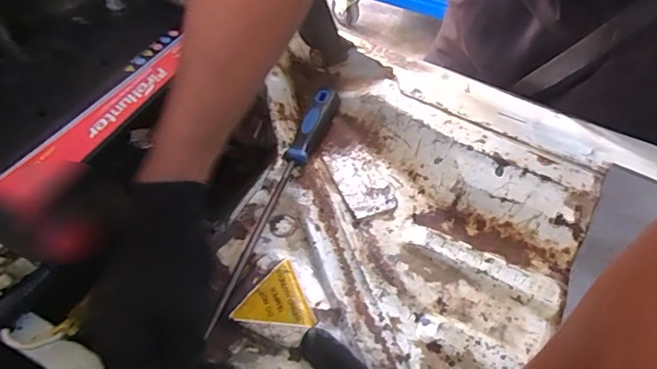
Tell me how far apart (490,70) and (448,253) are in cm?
26.3

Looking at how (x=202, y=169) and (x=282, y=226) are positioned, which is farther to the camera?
(x=282, y=226)

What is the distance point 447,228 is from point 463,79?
0.657 ft

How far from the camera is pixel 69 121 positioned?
39.0 centimetres

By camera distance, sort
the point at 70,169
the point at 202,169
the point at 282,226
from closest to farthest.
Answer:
the point at 202,169 → the point at 70,169 → the point at 282,226

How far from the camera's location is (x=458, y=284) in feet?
1.342

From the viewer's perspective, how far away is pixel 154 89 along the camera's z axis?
0.433 m

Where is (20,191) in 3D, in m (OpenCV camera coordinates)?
(-0.234, 0.005, 0.350)

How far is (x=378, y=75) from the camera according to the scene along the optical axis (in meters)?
0.519

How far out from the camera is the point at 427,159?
1.543 feet

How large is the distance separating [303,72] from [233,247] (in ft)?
0.792

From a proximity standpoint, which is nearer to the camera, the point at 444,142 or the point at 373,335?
the point at 373,335

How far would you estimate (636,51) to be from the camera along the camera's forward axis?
1.370 feet

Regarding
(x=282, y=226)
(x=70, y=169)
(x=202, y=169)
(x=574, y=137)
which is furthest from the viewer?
(x=574, y=137)

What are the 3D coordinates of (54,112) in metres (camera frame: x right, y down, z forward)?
(-0.232, -0.061, 0.392)

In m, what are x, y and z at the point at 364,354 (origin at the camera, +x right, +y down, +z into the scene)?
(0.027, 0.129, 0.350)

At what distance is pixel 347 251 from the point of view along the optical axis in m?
0.419

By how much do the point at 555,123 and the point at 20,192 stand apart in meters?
0.516

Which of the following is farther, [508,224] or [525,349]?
[508,224]

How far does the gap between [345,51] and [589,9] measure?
240mm

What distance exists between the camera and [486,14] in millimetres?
521

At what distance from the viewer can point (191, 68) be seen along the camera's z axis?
1.061ft

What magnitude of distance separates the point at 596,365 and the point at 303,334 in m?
0.212
